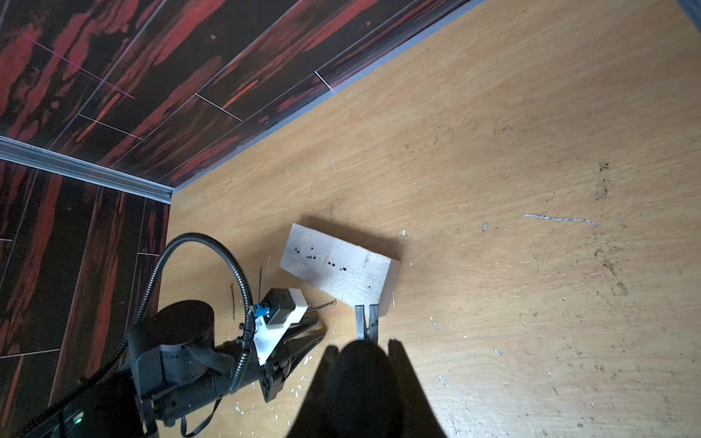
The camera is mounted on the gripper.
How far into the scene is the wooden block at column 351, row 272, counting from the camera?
Somewhere near 361 mm.
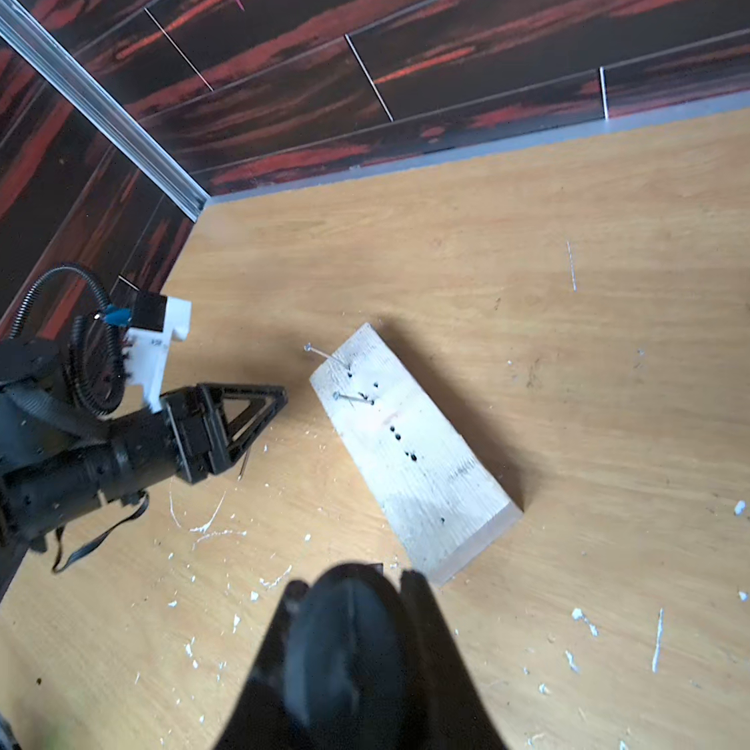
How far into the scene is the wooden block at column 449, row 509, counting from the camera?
Somewhere near 313 mm.
